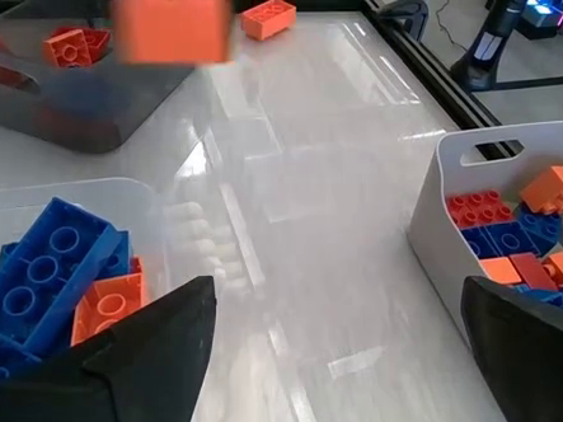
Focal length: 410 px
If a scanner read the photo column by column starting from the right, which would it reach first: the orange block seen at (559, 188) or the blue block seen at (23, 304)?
The orange block
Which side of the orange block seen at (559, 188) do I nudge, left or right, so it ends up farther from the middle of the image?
Left
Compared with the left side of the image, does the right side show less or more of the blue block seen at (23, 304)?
Less
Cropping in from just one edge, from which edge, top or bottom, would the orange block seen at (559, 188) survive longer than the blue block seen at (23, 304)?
Bottom
